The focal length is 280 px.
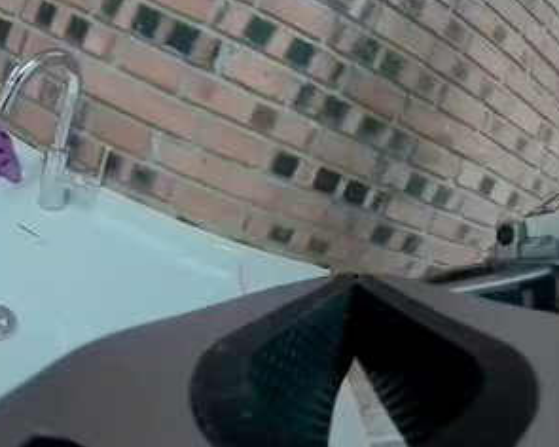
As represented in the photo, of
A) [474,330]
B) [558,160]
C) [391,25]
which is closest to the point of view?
[474,330]

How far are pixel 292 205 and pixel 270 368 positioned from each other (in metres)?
0.459

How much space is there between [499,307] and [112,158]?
0.562m

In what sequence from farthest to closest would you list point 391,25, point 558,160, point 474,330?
1. point 558,160
2. point 391,25
3. point 474,330

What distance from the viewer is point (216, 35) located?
39.0 cm

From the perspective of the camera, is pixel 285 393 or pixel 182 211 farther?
pixel 182 211

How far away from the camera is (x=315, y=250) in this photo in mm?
580

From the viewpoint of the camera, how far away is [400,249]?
0.591 meters

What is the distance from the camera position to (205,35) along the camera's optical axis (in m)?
0.390

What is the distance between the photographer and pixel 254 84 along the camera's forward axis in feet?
1.404

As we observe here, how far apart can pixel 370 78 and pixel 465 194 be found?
0.336 metres

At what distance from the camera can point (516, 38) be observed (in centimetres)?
37.2

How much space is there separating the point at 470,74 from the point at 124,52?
2.087ft

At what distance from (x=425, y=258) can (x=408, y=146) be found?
0.901 ft

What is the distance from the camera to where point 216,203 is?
527 millimetres

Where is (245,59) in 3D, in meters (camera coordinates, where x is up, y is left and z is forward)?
(0.254, 0.065, 0.409)

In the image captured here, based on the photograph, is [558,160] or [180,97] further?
[558,160]

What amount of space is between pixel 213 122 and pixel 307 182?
0.195 meters

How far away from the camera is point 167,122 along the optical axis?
1.499 ft

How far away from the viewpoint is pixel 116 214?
50.7 cm

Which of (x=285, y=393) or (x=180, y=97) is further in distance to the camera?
(x=180, y=97)

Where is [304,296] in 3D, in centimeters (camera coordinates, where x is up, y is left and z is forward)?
(-2.6, -0.8, 10.3)

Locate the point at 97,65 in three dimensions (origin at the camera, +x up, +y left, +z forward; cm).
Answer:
(23.7, 31.9, 40.9)
